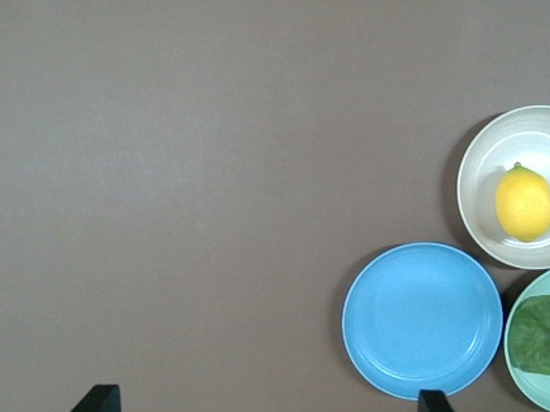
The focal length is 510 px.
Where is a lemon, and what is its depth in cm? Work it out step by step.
Pixel: (524, 204)
Endpoints: (507, 233), (541, 176)
Size in the image = √((541 - 507)² + (233 - 176)²) = 66 px
True size ≈ 7.6 cm
Depth = focal length × true size / size in the image = 510 × 7.6 / 66 = 58.7 cm
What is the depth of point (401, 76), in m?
0.618
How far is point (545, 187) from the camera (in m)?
0.576
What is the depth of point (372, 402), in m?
0.648
